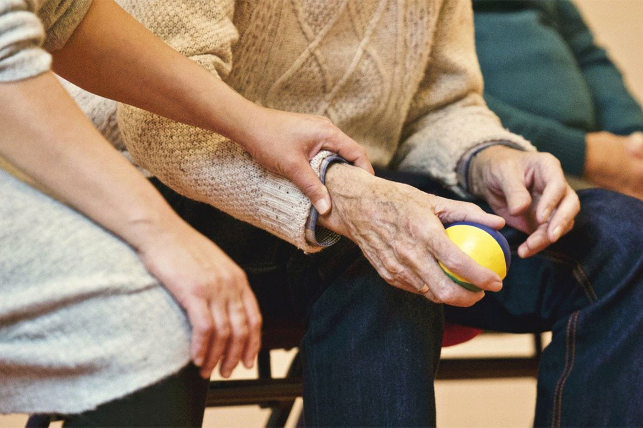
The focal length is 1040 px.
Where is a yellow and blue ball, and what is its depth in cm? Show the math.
Location: (479, 249)
Edges: (447, 226), (507, 270)
Apparent span = √((507 - 447)² + (270 - 226)²) = 74 px
Physical span ≈ 6.2 cm
Distance from the camera = focal length · physical span / apparent span = 1040 · 6.2 / 74 = 87.1 cm
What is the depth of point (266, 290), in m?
1.01
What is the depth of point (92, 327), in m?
0.73
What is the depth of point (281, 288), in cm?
101.1
